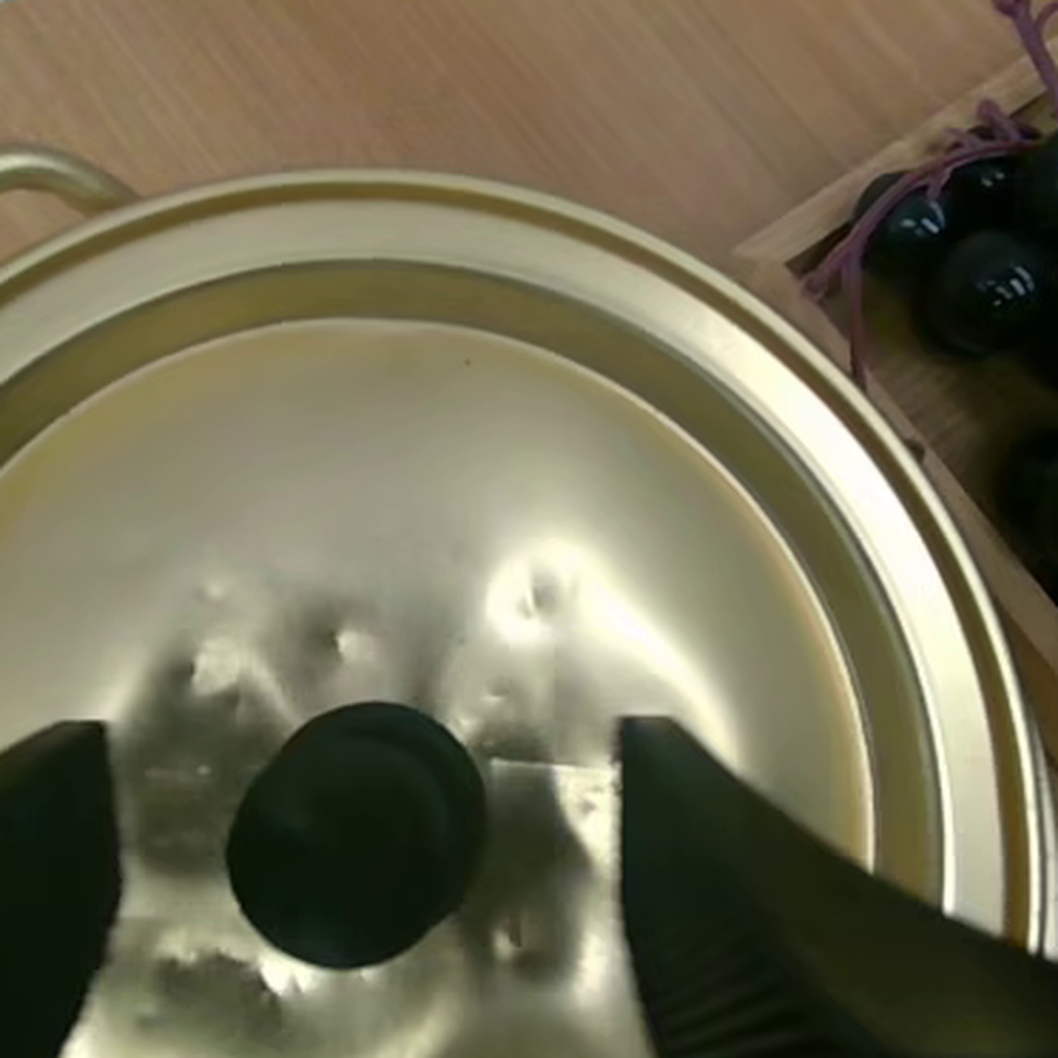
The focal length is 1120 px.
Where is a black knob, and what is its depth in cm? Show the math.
Position in the image: (354, 848)
Edges: (262, 933), (455, 740)
Apparent size = √((455 − 262)² + (933 − 740)²) = 273 px
True size ≈ 3.0 cm
Distance from the camera = focal length × true size / apparent size = 1120 × 3.0 / 273 = 12.3 cm
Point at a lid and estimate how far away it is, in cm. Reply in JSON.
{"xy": [265, 456], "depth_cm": 14.8}
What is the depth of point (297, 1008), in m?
0.132
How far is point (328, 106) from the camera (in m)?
0.241
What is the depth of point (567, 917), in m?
0.135
